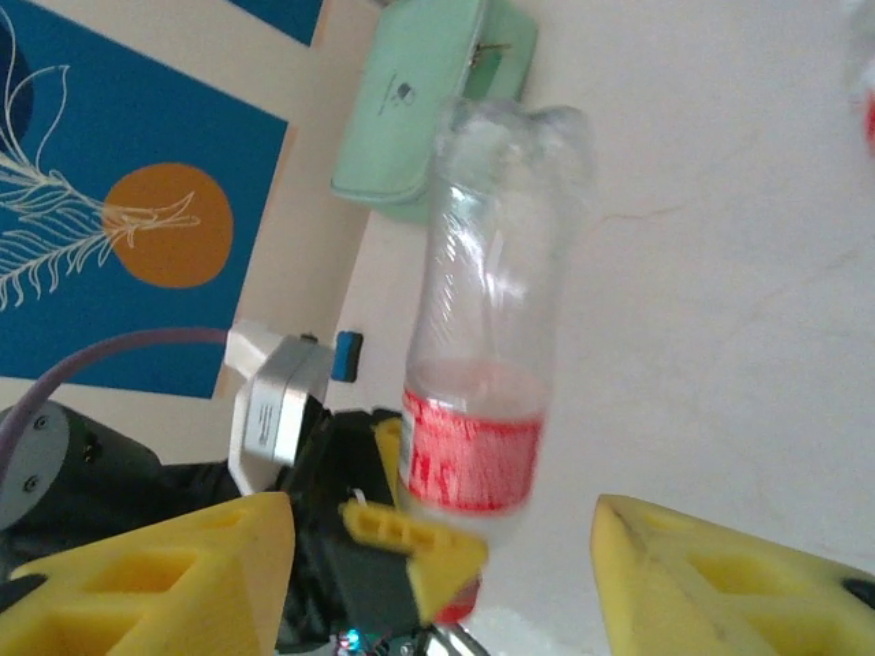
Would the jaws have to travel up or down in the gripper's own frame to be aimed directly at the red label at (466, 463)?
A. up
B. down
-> B
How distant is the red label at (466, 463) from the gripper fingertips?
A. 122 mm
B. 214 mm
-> A
